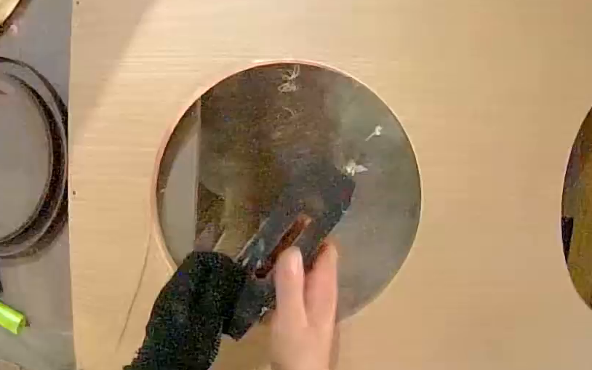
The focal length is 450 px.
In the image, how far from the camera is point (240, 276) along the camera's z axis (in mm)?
393

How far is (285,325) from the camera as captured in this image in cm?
36.3

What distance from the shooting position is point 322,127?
4.155ft

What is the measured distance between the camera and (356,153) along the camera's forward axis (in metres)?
1.289

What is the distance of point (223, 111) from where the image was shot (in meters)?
1.203

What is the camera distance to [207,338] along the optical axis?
373 mm

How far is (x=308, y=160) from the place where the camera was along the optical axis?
1.263m

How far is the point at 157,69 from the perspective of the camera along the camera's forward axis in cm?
47.0

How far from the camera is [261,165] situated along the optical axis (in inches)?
48.74
